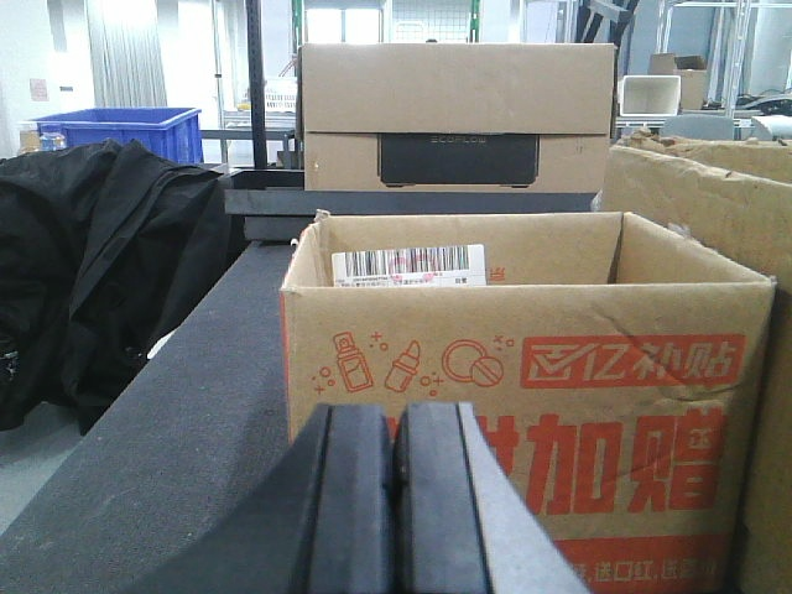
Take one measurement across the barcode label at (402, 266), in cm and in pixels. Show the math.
Real size ≈ 9.7 cm
Opposite edges: (332, 266), (485, 266)
Size in the image = 485 - 332 = 153 px
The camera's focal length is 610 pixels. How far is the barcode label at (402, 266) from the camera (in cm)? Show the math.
Depth = focal length · real size / size in the image = 610 · 9.7 / 153 = 38.7 cm
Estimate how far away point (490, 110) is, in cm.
90.2
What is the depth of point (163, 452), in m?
0.41
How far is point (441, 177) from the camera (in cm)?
92.9
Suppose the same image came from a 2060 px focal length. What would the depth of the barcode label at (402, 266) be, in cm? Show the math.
Depth = focal length · real size / size in the image = 2060 · 9.7 / 153 = 130.6 cm
